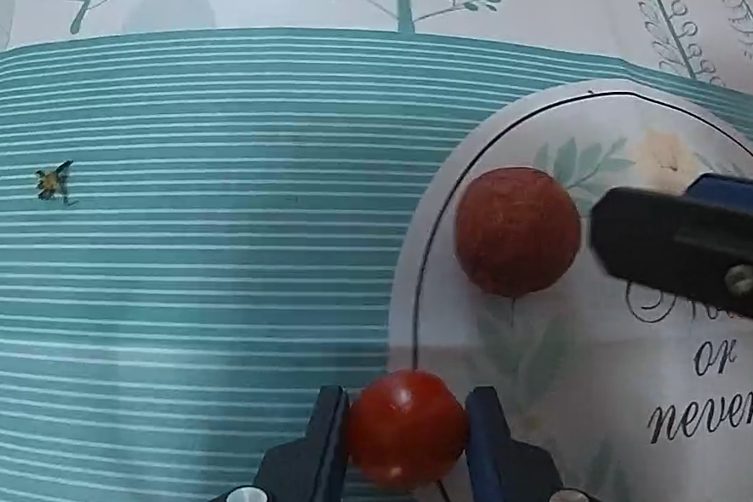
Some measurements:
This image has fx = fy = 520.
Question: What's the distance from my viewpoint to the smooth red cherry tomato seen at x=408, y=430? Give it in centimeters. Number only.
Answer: 10.8

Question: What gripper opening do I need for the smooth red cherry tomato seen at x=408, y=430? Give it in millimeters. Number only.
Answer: 27

